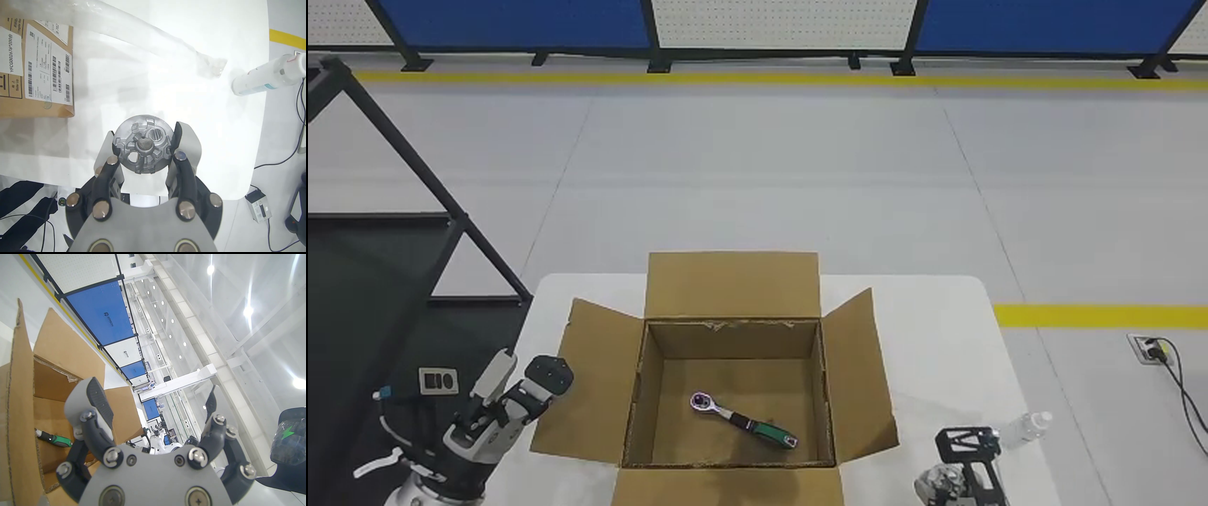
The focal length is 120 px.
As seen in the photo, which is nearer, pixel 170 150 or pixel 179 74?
pixel 170 150

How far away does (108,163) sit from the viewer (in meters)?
0.084

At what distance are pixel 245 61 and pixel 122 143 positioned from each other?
27.8 centimetres

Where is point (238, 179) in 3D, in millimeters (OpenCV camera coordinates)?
(193, 111, 237)

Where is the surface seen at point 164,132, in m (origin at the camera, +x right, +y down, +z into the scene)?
(0.013, 0.005, 0.101)

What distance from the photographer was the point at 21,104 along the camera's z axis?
0.137 m

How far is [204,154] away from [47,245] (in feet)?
5.068

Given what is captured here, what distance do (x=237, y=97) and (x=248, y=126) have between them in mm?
64

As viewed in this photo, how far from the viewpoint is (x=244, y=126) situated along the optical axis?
22.1 centimetres

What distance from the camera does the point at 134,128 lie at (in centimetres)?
10.1

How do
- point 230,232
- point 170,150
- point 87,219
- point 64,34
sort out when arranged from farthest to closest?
point 230,232 → point 64,34 → point 170,150 → point 87,219

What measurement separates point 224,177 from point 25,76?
0.379 metres

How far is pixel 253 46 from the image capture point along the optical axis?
0.657 ft

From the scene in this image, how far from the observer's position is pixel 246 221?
2.892 feet

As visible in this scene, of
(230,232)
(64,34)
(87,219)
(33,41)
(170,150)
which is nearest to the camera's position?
(87,219)

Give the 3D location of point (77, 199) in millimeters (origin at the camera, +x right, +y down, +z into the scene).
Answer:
(-44, 44, 70)

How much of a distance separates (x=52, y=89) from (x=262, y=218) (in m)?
1.388

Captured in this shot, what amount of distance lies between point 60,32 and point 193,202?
30.5cm

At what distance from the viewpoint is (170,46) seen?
0.211 m

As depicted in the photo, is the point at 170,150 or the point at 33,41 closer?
the point at 170,150

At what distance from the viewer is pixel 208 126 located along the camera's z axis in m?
0.227

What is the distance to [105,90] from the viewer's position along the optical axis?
23.3 cm
